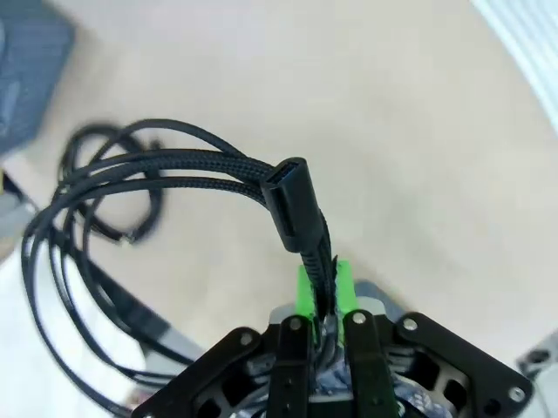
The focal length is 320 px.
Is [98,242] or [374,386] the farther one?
[98,242]

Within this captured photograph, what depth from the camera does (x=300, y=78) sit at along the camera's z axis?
29.1 centimetres

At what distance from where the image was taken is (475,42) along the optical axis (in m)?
0.243

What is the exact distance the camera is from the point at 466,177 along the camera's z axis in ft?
1.009

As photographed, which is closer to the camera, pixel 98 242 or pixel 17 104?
pixel 17 104

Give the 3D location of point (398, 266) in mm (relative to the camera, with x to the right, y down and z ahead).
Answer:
(147, 66, 370)

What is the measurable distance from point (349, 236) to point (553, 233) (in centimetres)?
29.6

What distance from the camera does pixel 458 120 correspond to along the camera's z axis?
283mm

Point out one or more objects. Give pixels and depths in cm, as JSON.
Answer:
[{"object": "black plug", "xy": [291, 197], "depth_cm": 10.5}, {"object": "bench", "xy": [391, 104], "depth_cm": 28.9}]

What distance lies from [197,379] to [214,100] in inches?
11.25

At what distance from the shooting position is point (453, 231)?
0.338m

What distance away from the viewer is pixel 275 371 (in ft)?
0.282

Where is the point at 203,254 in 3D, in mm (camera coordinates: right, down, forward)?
(-100, 53, 404)

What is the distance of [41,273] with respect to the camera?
39.8cm

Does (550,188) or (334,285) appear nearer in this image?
(334,285)

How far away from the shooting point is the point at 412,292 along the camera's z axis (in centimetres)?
38.5

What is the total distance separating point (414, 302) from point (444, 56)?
30.9 centimetres

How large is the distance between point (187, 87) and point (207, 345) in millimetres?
398
